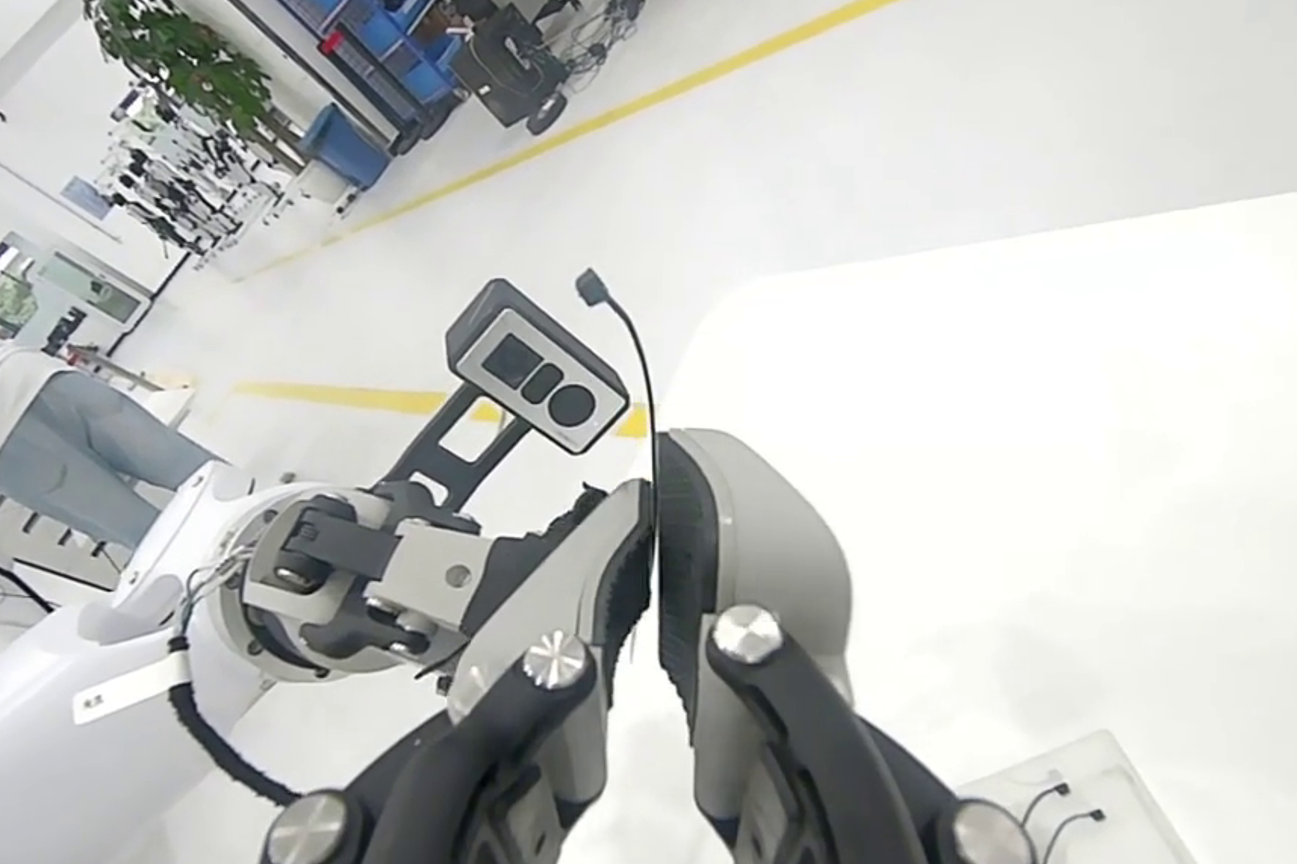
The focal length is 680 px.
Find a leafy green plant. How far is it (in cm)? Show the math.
Pixel: (144, 34)
Opposite edges: (160, 89), (204, 24)
Size in the image = sqrt((204 - 160)^2 + (89 - 24)^2) = 78 px
True size ≈ 53.5 cm
Depth = focal length * true size / size in the image = 680 * 53.5 / 78 = 466.4 cm
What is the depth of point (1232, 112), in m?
1.20
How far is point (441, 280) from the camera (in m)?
3.29
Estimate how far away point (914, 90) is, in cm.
177.8
